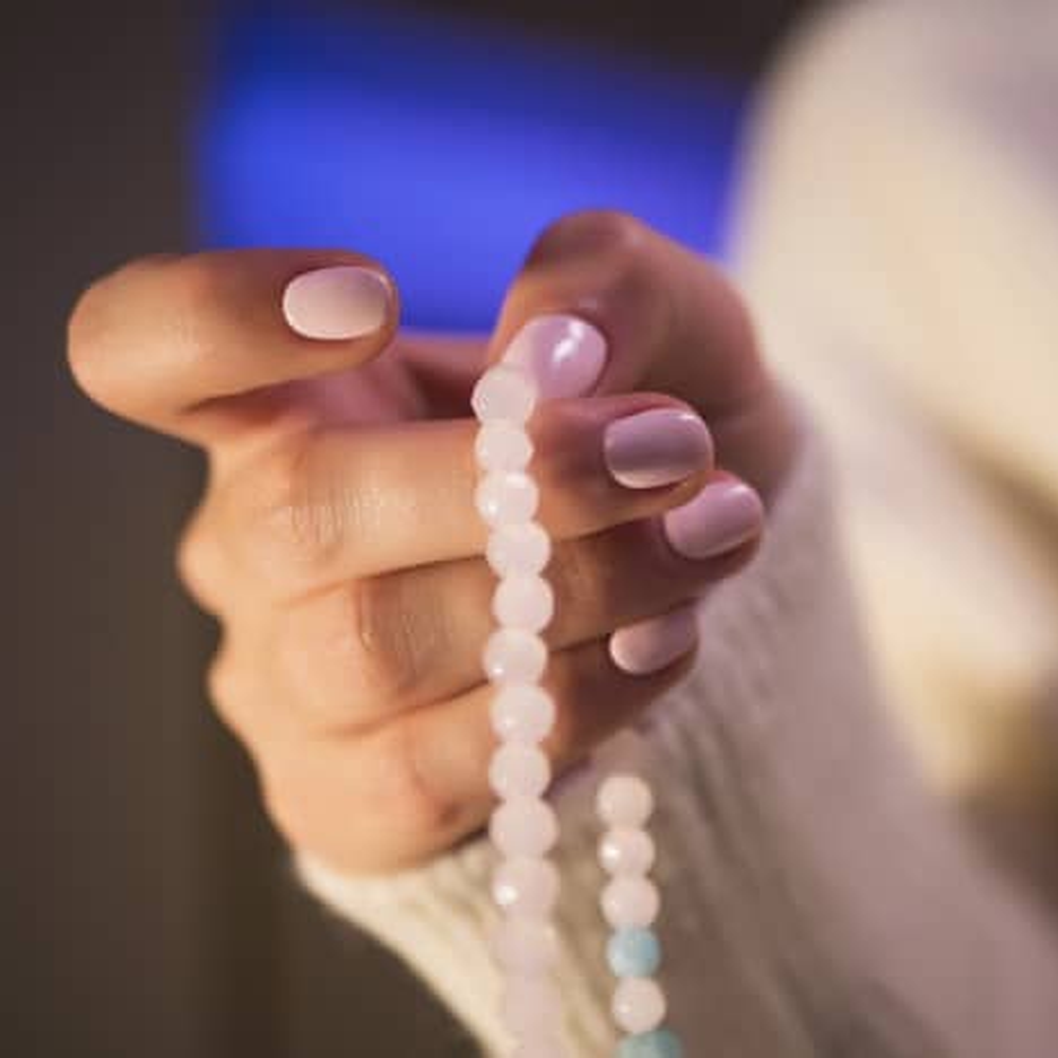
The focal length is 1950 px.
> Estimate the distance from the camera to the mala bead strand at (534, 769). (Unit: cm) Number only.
24.2
